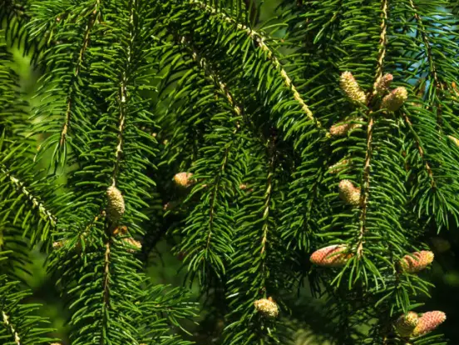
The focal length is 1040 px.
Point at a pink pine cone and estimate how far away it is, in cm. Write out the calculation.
Position in the image: (331, 256)
Opposite edges: (309, 258), (351, 254)
Span in the image = √((351 − 309)² + (258 − 254)²) = 42 px
Physical span ≈ 2.3 cm
Distance from the camera = focal length × physical span / span in the image = 1040 × 2.3 / 42 = 57.0 cm
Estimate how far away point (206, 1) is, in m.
0.636
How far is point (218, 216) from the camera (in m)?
0.619
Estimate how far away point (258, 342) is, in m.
0.624
